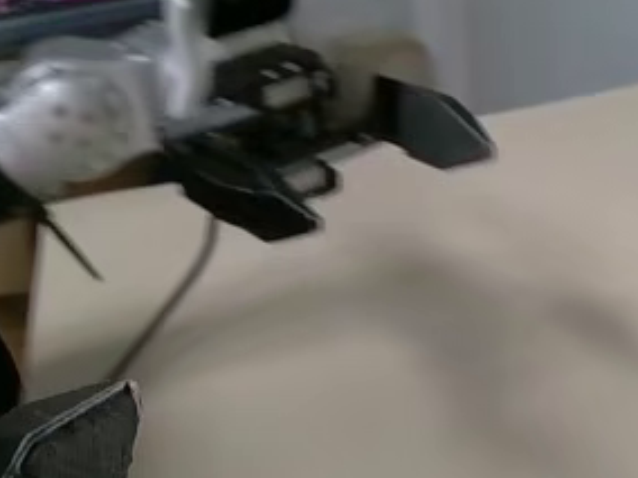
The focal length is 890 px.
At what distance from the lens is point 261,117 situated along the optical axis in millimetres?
349

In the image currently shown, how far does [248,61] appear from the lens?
35.0cm

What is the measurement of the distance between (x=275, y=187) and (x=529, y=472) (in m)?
0.170

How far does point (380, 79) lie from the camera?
0.370m

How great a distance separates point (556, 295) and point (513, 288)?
0.025 metres

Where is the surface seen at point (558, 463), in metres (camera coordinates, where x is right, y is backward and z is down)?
(0.103, -0.371, 0.097)

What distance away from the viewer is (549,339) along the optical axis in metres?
0.455

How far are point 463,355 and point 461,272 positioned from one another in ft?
0.299

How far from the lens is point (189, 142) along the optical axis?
330mm

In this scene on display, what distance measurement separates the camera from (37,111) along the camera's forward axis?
39.6 centimetres

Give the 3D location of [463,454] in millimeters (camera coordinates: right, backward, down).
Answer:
(65, -388, 97)

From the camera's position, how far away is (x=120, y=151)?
0.416 meters

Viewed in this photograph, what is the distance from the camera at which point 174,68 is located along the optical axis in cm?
35.7

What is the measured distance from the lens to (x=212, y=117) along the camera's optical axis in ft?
1.125

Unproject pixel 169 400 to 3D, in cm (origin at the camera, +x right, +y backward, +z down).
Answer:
(-8.0, -47.1, 8.6)
